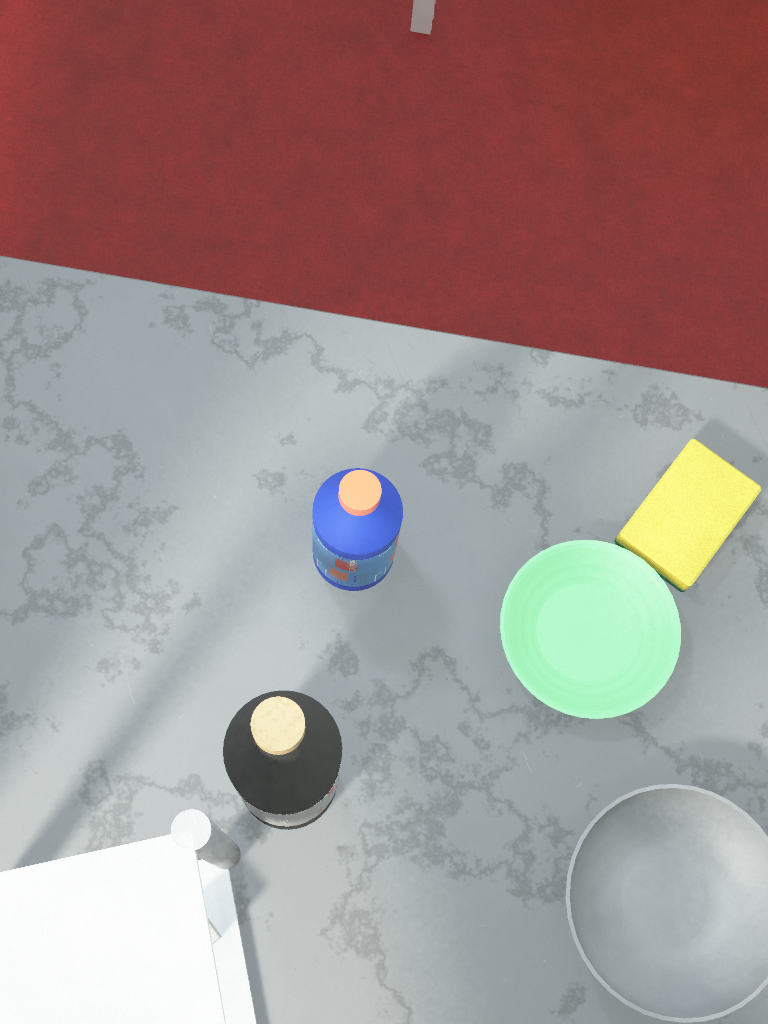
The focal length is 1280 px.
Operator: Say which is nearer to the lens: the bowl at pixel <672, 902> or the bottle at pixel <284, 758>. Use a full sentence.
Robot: In this photo, of the bowl at pixel <672, 902> and the bottle at pixel <284, 758>, the one closer to the camera is the bottle.
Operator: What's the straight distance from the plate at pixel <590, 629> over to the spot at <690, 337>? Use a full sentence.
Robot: The distance separating the plate at pixel <590, 629> and the spot at <690, 337> is roughly 119.5 cm.
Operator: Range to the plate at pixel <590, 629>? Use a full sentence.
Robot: The distance from the camera to the plate at pixel <590, 629> is 103.8 cm.
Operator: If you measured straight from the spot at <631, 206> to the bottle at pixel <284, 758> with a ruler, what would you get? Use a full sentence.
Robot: From the spot at <631, 206> to the bottle at pixel <284, 758> it is 166.4 cm.
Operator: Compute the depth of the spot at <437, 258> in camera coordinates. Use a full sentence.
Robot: Measured from the camera, the spot at <437, 258> is 213.8 cm away.
